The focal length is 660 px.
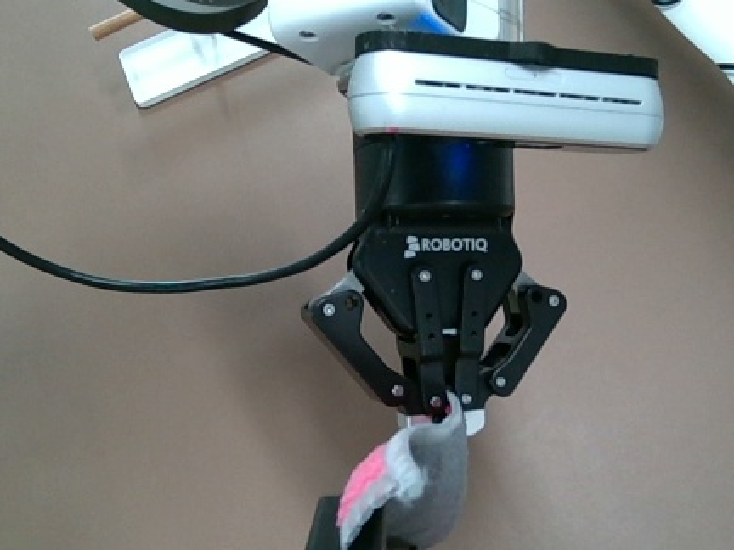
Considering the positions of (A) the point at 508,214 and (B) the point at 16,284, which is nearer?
(A) the point at 508,214

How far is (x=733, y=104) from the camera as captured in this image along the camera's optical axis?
67.6 cm

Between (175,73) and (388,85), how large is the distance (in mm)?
644

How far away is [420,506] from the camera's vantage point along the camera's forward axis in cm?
18.9

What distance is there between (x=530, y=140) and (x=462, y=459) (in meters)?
0.157

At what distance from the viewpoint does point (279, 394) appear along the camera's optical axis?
603 mm

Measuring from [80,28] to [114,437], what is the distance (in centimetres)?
60.9

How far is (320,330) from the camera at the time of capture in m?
0.322

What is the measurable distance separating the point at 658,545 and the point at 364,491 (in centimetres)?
43.1

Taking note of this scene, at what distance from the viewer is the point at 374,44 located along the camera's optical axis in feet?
0.927

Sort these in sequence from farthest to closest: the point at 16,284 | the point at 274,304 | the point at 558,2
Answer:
the point at 558,2 > the point at 16,284 > the point at 274,304

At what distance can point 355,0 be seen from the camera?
287 mm

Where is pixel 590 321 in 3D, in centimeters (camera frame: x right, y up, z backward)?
(20.2, -4.2, -58.4)

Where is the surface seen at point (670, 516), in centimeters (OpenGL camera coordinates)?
(23.6, -18.9, -49.2)

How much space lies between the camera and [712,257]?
0.594 metres

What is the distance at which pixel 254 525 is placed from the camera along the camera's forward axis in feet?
1.797

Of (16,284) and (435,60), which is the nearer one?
(435,60)

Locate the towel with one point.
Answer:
(429,484)
